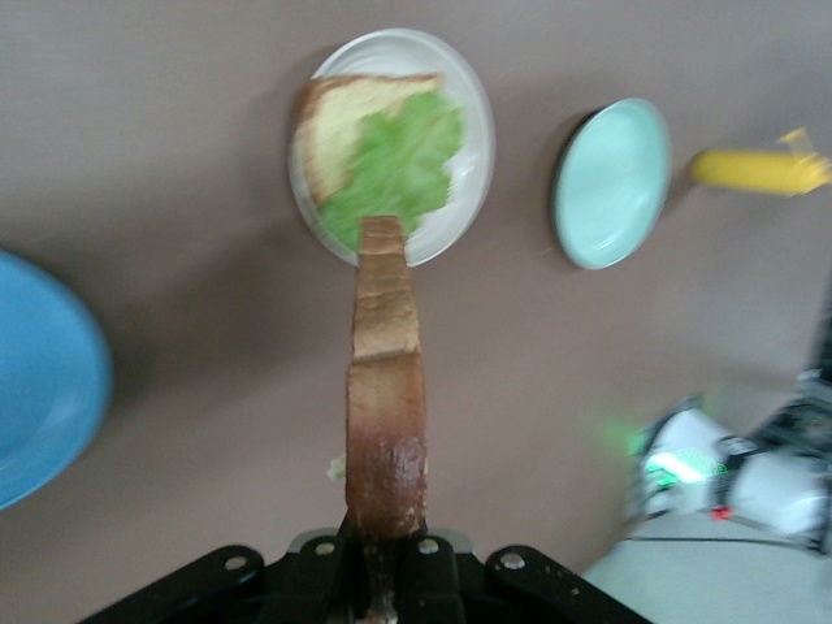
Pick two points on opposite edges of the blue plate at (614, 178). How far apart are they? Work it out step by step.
Actual size ≈ 20.9 cm
Opposite edges: (584, 267), (640, 100)
Size in the image = √((640 - 584)² + (267 - 100)²) = 176 px
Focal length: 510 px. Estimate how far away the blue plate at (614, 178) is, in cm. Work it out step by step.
Depth = focal length × actual size / size in the image = 510 × 20.9 / 176 = 60.6 cm
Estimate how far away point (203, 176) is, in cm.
38.2
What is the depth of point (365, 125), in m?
0.40
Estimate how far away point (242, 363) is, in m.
0.45
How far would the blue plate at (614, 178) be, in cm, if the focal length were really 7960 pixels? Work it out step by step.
Depth = focal length × actual size / size in the image = 7960 × 20.9 / 176 = 945.2 cm
